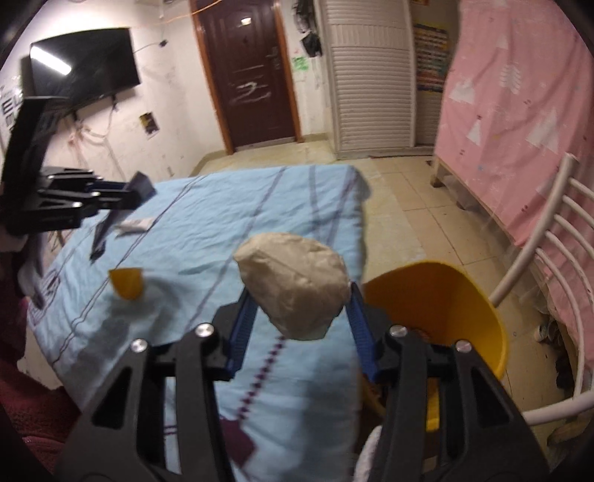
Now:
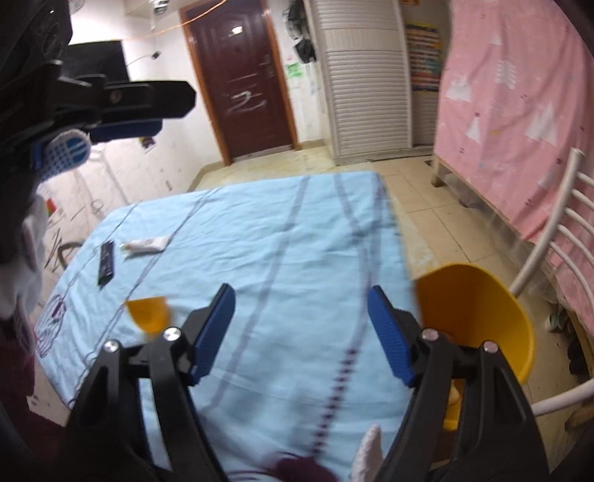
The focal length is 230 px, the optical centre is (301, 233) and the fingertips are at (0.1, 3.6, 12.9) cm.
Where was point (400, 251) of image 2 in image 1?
[355, 241]
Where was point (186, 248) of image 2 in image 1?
[168, 228]
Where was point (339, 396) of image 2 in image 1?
[268, 367]
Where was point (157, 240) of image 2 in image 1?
[144, 221]
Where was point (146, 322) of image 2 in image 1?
[124, 290]
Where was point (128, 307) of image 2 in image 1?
[111, 276]
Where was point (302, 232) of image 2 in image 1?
[267, 217]
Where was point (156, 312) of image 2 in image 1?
[133, 281]
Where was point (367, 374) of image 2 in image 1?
[297, 352]
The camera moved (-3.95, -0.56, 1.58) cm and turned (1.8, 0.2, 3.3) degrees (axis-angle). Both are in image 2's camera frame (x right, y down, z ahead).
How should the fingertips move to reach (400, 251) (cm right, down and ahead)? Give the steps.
In image 1: (355, 241)
Lens distortion: too large to triangulate
Estimated depth: about 19.5 cm
Right of the camera: about 9.1 cm
Down from the camera: about 1.6 cm
Offset = (right, down, depth) - fingertips = (9.1, 1.6, 19.5) - (0.1, 3.6, 12.9) = (9.0, -2.0, 6.6) cm
Between the fingers? no
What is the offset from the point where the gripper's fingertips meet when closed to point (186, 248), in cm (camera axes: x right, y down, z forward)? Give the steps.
In image 1: (168, 228)
Lens distortion: too large to triangulate
Estimated depth: about 25.2 cm
Right of the camera: about -13.9 cm
Down from the camera: about 1.7 cm
Offset = (right, down, depth) - fingertips = (-13.9, 1.7, 25.2) - (0.1, 3.6, 12.9) = (-14.0, -1.9, 12.3) cm
Between the fingers? no
